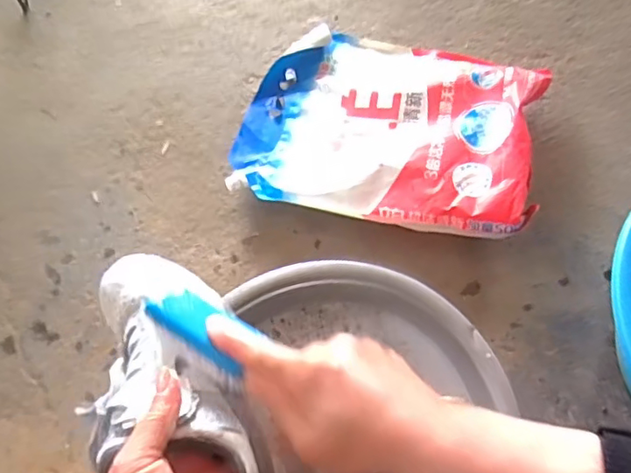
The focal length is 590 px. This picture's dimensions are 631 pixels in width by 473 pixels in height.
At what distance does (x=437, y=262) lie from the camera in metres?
0.861

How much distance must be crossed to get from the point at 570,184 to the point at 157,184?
0.663 m

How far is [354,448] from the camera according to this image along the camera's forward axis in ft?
1.027

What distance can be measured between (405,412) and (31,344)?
0.716 m

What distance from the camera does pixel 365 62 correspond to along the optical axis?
101.8cm

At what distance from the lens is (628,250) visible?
0.688m

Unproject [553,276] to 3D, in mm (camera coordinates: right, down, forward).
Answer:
(360, 61, 861)

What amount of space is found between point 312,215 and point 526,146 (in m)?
0.333

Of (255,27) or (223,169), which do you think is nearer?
(223,169)

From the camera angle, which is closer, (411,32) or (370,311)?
(370,311)

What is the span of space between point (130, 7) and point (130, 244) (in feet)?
1.585

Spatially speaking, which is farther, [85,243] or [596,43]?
[596,43]

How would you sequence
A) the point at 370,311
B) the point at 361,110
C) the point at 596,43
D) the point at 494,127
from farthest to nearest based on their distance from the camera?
the point at 596,43 > the point at 361,110 > the point at 494,127 > the point at 370,311

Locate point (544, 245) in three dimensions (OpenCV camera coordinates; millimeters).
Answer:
(355, 13, 883)

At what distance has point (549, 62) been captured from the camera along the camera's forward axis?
104.6 centimetres

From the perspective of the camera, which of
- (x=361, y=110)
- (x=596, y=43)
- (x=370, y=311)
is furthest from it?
(x=596, y=43)

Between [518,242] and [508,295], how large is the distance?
0.293 ft

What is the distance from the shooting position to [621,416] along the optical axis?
2.569ft

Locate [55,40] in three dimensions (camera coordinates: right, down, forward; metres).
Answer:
(-0.467, -0.355, 1.103)

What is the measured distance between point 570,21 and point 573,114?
0.734ft

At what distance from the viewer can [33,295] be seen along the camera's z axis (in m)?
0.896

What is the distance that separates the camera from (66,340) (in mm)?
869

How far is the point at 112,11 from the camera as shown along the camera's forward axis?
111.8 cm
